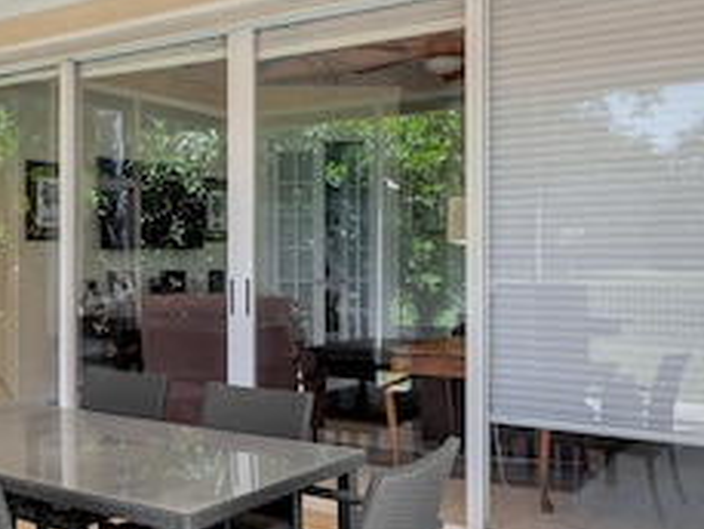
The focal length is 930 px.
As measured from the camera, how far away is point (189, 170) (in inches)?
198

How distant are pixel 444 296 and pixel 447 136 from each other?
28.6 inches

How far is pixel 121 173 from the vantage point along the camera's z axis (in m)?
5.31

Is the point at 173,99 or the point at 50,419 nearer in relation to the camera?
the point at 50,419

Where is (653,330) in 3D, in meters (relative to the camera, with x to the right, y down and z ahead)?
(1.15, 0.25, 3.84)

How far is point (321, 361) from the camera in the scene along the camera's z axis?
4.75 meters

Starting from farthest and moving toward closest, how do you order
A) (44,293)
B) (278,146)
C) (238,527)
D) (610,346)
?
(44,293), (278,146), (610,346), (238,527)

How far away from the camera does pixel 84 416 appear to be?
11.9 feet

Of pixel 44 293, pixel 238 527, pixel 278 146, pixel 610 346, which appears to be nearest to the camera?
pixel 238 527

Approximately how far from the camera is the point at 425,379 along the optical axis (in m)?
4.48

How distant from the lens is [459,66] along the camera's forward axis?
4221mm

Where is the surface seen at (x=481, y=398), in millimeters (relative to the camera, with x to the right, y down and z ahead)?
(534, 578, 4166)

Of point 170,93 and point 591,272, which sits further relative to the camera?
point 170,93

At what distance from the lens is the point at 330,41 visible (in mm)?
4591

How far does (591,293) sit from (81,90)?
10.6 feet

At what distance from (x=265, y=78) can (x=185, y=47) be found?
58cm

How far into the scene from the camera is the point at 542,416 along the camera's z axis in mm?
4091

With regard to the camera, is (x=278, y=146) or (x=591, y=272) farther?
(x=278, y=146)

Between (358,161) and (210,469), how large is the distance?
213 cm

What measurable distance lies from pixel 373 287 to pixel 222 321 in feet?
2.89

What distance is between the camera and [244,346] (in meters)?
4.80

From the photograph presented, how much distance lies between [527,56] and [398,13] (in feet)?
2.25

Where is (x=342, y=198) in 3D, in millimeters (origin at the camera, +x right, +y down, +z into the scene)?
(-69, -330, 4612)
